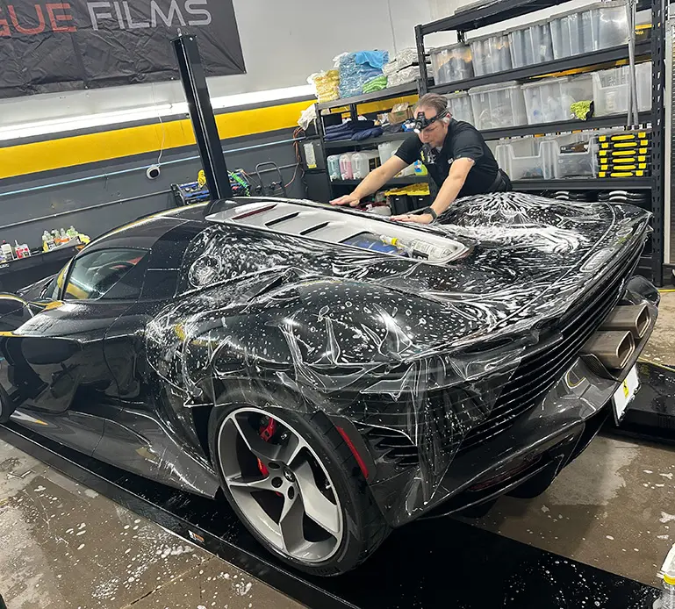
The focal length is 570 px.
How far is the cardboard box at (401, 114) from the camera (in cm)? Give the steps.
Edges: (387, 114), (413, 114)
Real size ≈ 26.0 cm
Apparent size = 413 − 387 = 26 px
Distance from the camera = focal length × real size ÷ apparent size = 570 × 26.0 ÷ 26 = 570.0 cm
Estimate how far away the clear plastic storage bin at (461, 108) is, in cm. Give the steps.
Edges: (465, 90), (471, 123)
Real size ≈ 29.2 cm
Apparent size = √((471 − 465)² + (123 − 90)²) = 34 px
Distance from the camera = focal length × real size ÷ apparent size = 570 × 29.2 ÷ 34 = 489.5 cm
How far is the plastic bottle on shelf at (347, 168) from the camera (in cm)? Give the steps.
Edges: (345, 153), (346, 179)
Real size ≈ 31.2 cm
Apparent size = √((346 − 345)² + (179 − 153)²) = 26 px
Distance from the camera = focal length × real size ÷ apparent size = 570 × 31.2 ÷ 26 = 684.0 cm
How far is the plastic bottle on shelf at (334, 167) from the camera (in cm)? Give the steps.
Edges: (333, 155), (335, 180)
Real size ≈ 30.6 cm
Apparent size = √((335 − 333)² + (180 − 155)²) = 25 px
Distance from the camera = focal length × real size ÷ apparent size = 570 × 30.6 ÷ 25 = 697.7 cm
